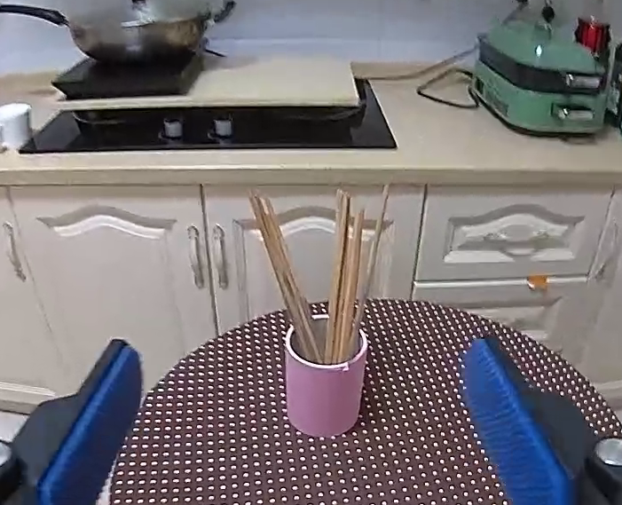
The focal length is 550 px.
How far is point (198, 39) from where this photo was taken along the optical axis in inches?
41.45

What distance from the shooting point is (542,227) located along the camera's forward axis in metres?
0.99

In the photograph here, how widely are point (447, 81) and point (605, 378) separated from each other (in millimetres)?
886

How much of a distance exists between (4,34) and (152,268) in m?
0.88

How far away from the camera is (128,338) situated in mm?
1132

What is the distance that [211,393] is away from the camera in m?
0.60

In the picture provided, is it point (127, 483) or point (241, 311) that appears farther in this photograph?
point (241, 311)

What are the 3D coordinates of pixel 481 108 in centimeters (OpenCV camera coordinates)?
(39.3, -32.5, 118.3)

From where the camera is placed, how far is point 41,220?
3.164 ft

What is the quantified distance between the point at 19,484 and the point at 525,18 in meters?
1.50

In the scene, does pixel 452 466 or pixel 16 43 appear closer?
pixel 452 466

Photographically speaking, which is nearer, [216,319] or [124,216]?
[124,216]

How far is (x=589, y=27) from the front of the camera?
1.14 metres

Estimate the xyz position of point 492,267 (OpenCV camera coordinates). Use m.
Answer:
(0.359, 0.033, 1.042)

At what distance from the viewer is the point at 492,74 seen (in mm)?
1108

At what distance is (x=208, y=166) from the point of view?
905 mm

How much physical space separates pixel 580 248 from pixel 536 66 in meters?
0.38

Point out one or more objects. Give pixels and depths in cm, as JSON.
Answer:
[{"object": "single pink cup", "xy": [325, 379], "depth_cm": 50.0}, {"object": "chopsticks", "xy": [340, 284], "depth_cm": 54.8}]
